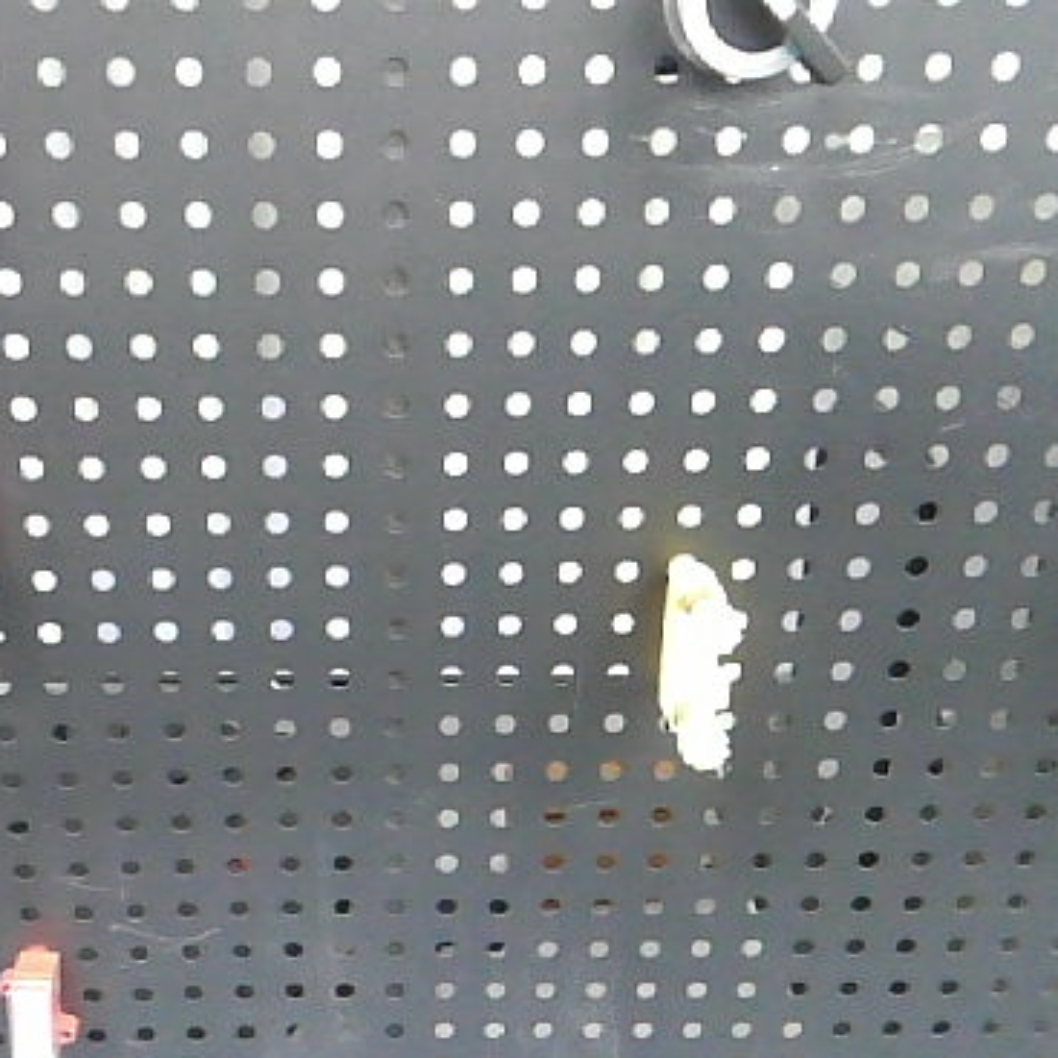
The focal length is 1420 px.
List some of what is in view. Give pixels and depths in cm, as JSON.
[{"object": "black perforated pegboard panel", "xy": [961, 996], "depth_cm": 45.1}]
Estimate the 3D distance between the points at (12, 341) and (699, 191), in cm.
17.2
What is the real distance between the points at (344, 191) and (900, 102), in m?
0.13
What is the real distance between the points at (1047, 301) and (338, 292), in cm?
17.9
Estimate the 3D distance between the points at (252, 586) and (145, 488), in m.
0.04
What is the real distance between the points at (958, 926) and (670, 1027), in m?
0.10
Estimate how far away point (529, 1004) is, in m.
0.45
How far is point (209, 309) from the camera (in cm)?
35.2
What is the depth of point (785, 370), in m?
0.36
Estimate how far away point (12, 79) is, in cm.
32.9
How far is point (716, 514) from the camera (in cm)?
38.0
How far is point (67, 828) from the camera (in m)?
0.42
